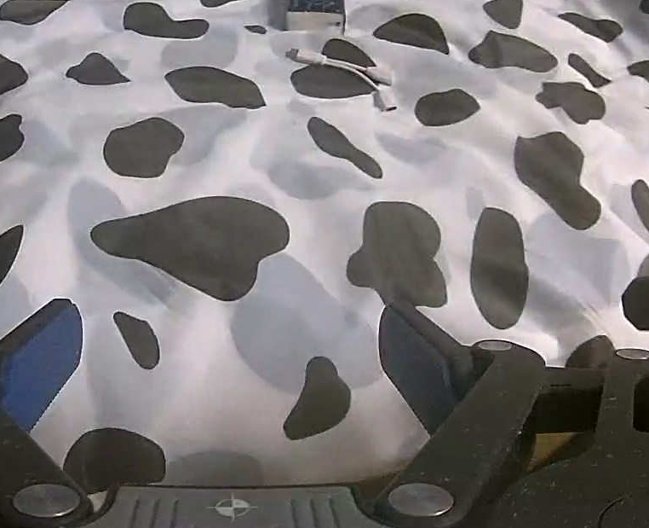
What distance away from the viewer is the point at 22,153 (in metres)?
0.35

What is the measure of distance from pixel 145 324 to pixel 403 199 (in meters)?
0.18

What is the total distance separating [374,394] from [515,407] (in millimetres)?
237

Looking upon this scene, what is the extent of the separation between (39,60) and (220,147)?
0.17 metres

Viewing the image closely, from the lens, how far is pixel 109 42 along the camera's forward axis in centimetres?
45.6

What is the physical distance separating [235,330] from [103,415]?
77 millimetres

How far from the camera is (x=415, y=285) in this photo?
1.154ft

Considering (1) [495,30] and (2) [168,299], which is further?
(1) [495,30]

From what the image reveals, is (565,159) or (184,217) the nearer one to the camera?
(184,217)

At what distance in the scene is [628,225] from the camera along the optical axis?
0.43 metres

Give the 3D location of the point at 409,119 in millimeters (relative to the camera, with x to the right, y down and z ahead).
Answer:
(64, -104, 457)

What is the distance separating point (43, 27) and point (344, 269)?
312 mm

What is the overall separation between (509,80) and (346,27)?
15.4cm

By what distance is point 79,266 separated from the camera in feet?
1.01

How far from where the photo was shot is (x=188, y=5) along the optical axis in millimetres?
521

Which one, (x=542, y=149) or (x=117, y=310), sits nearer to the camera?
(x=117, y=310)

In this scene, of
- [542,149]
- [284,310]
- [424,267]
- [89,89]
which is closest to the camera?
[284,310]

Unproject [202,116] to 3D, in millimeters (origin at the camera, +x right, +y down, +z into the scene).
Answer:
(-82, -100, 416)

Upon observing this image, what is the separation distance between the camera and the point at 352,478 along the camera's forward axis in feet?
1.01

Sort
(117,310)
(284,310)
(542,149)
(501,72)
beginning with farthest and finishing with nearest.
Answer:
(501,72), (542,149), (284,310), (117,310)

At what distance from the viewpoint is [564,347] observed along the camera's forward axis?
0.37 meters

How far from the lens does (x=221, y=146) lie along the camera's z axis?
15.74 inches

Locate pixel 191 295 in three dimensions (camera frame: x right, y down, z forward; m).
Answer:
(-0.066, 0.016, 0.314)
